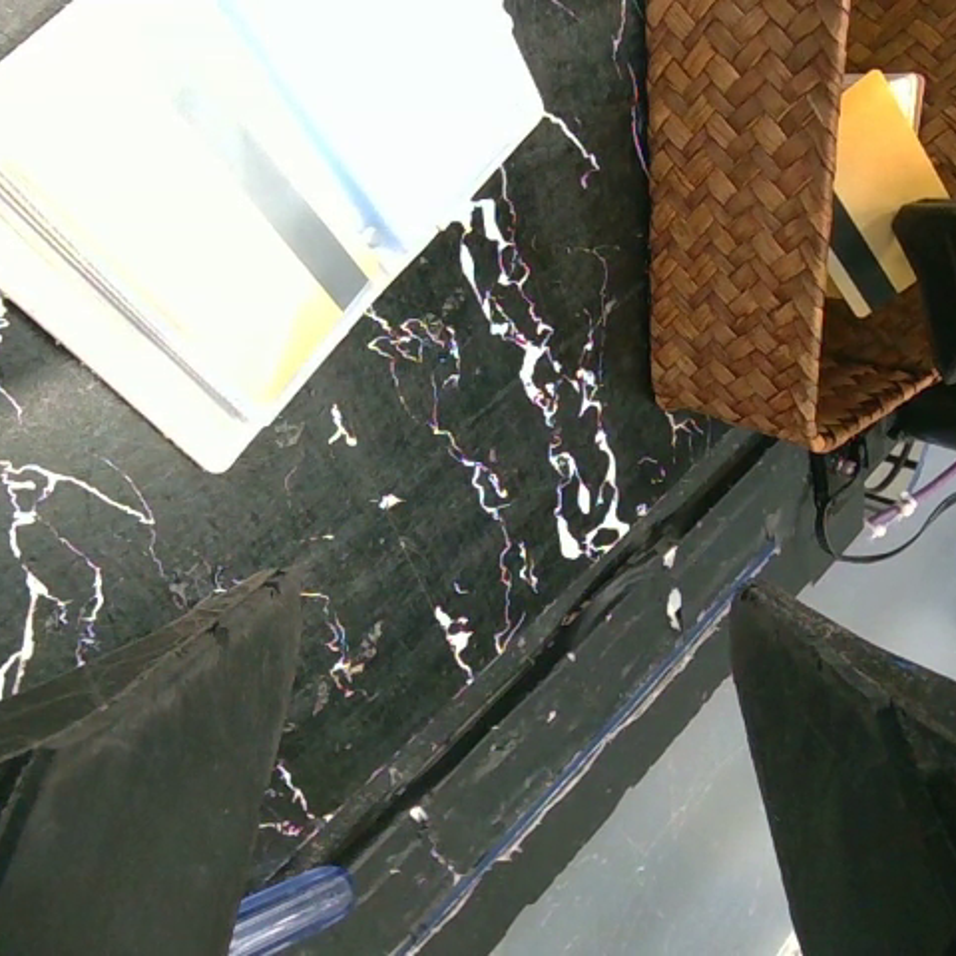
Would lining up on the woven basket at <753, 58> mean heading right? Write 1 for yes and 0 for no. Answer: 1
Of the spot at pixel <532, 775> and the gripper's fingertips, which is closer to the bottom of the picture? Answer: the spot at pixel <532, 775>
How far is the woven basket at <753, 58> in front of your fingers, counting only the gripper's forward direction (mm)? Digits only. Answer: 195
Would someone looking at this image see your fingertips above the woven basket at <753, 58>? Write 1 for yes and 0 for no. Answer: 0
